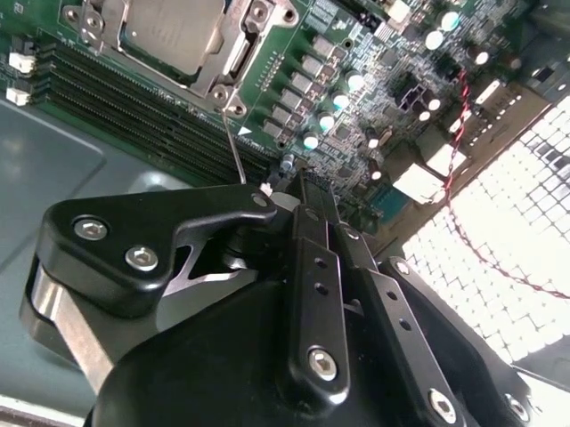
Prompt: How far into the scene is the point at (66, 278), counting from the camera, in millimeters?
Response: 69 mm.

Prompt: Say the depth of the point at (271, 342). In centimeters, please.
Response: 7.2 cm.

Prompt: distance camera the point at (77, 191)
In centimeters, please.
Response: 18.6 cm.

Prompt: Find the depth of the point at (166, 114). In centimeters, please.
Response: 20.3 cm.

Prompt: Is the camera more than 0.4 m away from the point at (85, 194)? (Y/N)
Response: N.

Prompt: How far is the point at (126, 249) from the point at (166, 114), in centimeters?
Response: 15.0 cm.

